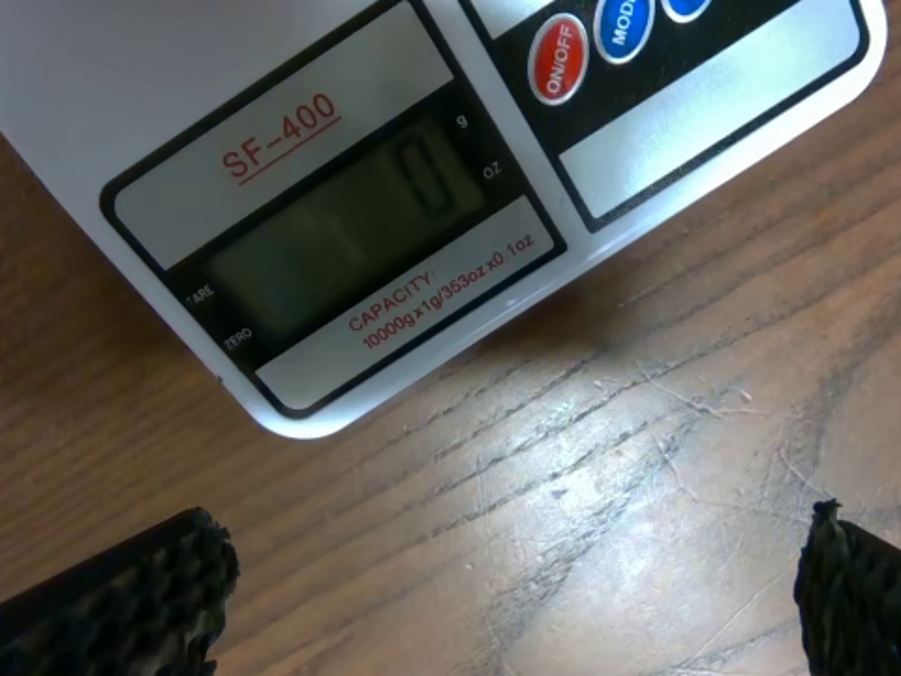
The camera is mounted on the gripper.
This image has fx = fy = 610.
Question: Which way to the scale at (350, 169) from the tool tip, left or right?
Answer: left

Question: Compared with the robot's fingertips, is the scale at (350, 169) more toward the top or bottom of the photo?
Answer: top

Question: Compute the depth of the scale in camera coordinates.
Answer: 11.3 centimetres

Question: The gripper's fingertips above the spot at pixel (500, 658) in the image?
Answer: yes

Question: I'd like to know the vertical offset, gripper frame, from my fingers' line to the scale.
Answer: up 5.0 centimetres

